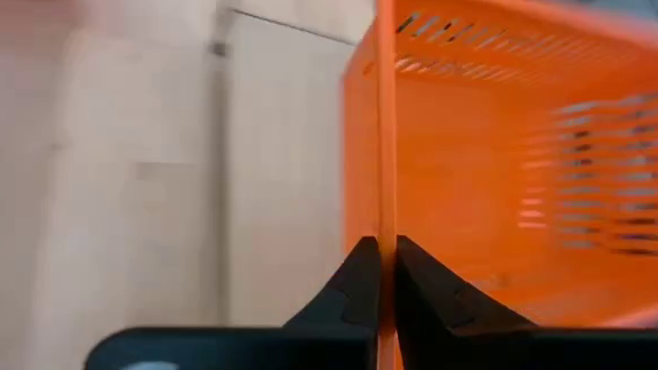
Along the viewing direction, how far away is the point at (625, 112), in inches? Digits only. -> 7.0
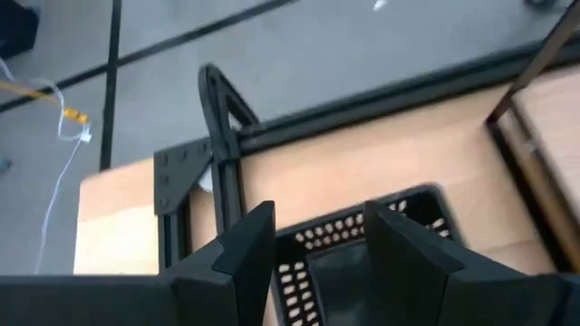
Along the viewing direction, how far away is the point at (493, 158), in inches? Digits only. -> 8.3
